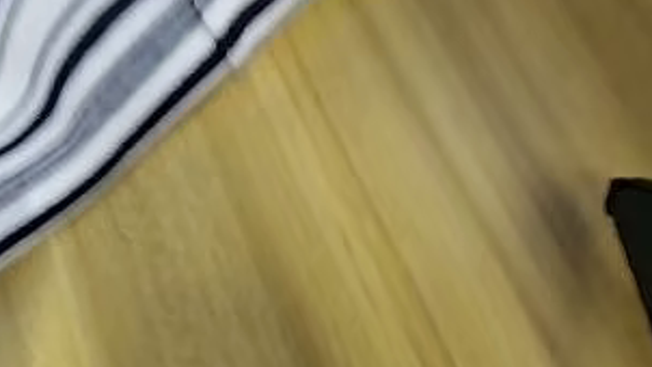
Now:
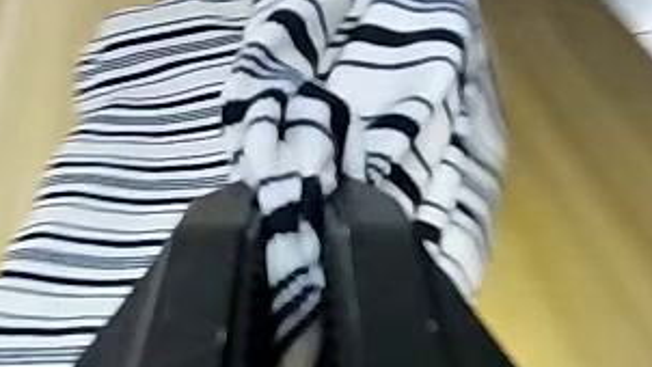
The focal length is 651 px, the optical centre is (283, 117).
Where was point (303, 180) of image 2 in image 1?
moved
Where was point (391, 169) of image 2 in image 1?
moved
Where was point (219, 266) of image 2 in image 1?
on the gripper
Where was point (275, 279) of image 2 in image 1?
moved
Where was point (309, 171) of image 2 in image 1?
moved
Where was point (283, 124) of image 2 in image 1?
moved
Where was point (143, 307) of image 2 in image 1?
on the gripper
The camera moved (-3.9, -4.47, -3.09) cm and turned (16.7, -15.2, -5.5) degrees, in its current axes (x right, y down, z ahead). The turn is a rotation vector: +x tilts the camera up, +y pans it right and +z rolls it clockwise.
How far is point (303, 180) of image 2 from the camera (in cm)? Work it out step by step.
Match in image 1: it moved, so can't triangulate
Depth ≈ 8.6 cm
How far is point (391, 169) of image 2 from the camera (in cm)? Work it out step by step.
Match in image 1: it moved, so can't triangulate
Depth ≈ 10.2 cm
